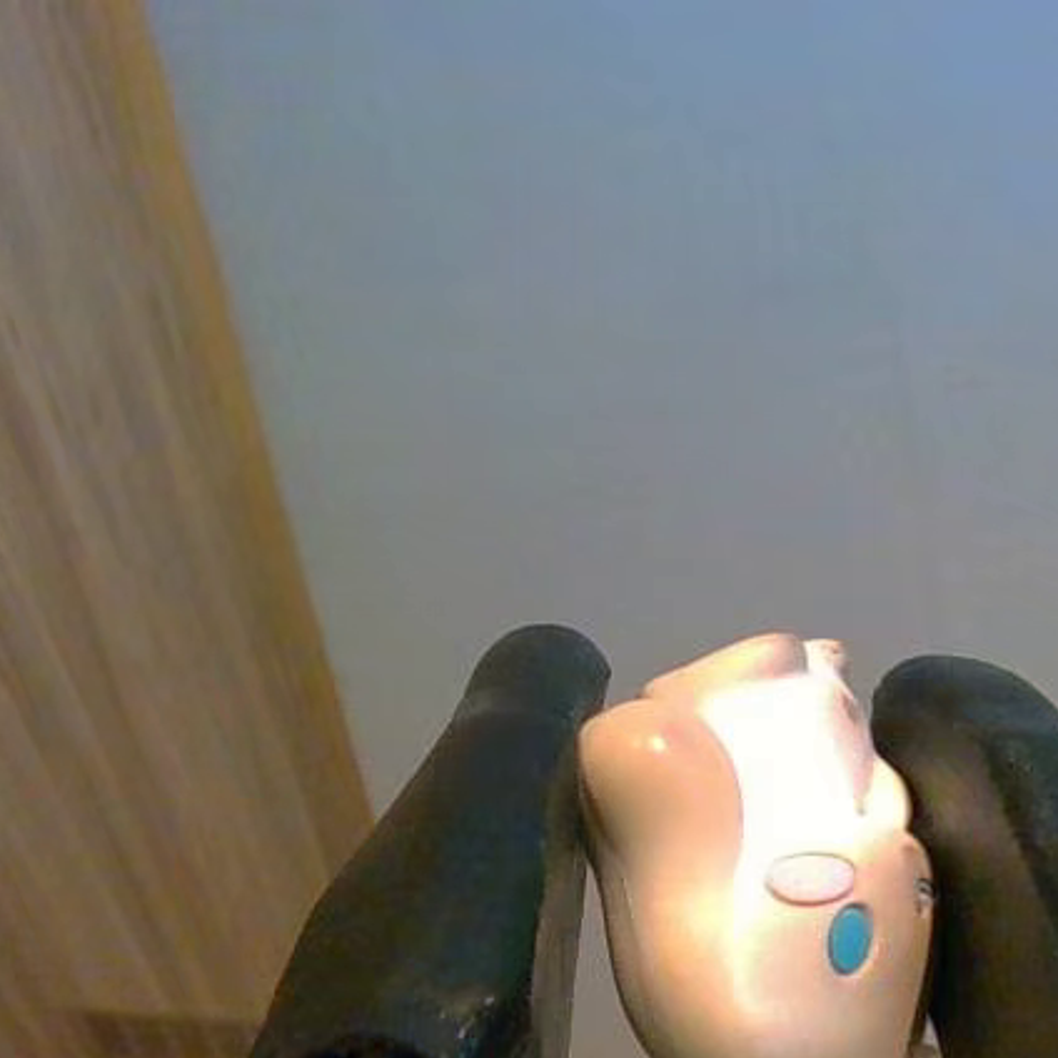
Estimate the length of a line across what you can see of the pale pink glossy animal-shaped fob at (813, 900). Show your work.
True size ≈ 2.4 cm
Endpoints: (609, 943), (929, 877)
Size in pixels = √((929 − 609)² + (943 − 877)²) = 327 px
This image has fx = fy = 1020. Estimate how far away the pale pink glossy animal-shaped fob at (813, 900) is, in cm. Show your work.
Depth = focal length × true size / size in pixels = 1020 × 2.4 / 327 = 7.5 cm
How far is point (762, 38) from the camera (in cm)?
22.5
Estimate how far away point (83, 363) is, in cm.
47.5
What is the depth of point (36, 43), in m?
0.404
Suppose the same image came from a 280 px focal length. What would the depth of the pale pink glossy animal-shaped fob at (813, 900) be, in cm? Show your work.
Depth = focal length × true size / size in pixels = 280 × 2.4 / 327 = 2.1 cm
